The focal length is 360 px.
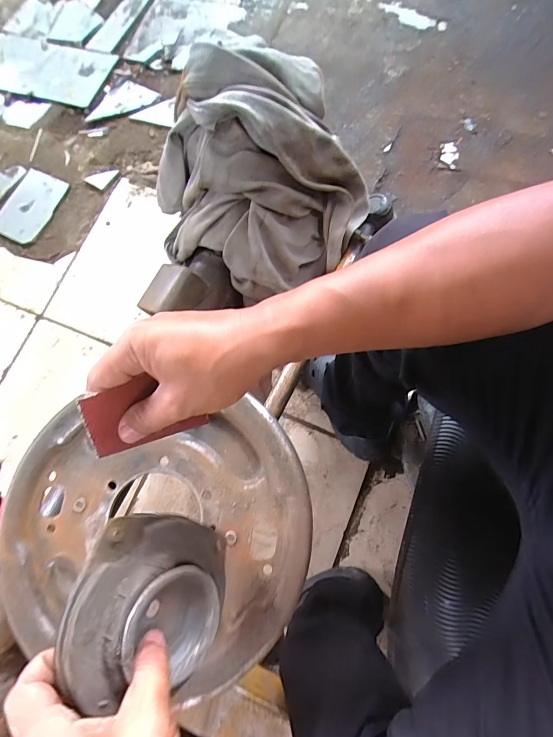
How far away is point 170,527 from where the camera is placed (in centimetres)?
28.0

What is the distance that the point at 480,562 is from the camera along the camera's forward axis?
1.372 feet

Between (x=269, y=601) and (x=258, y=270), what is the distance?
1.104ft

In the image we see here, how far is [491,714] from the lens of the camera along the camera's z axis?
0.812 feet

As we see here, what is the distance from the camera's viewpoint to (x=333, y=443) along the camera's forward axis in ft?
2.284

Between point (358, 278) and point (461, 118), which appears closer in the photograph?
point (358, 278)

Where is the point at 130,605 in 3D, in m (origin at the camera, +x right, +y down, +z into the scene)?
(-0.095, 0.154, 0.233)

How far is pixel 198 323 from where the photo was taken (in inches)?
8.74

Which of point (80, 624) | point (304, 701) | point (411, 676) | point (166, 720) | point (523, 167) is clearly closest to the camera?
point (166, 720)

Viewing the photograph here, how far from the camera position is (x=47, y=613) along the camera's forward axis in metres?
0.332

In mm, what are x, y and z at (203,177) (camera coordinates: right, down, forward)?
(-77, -201, 376)

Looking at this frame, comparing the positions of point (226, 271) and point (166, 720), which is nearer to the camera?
point (166, 720)

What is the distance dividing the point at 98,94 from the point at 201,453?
1008 millimetres

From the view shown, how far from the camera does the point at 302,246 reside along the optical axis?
0.423 metres

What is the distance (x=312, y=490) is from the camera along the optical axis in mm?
682

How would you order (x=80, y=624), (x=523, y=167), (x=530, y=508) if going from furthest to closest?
(x=523, y=167), (x=530, y=508), (x=80, y=624)

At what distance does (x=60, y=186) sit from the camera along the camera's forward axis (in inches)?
33.02

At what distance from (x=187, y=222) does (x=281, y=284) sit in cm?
13.4

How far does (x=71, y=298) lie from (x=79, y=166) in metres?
0.337

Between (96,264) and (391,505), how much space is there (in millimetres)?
813

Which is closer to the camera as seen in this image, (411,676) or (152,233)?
(411,676)

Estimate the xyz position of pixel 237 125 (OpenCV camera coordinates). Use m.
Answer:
(-0.040, -0.249, 0.366)

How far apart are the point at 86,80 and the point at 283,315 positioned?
1095 millimetres
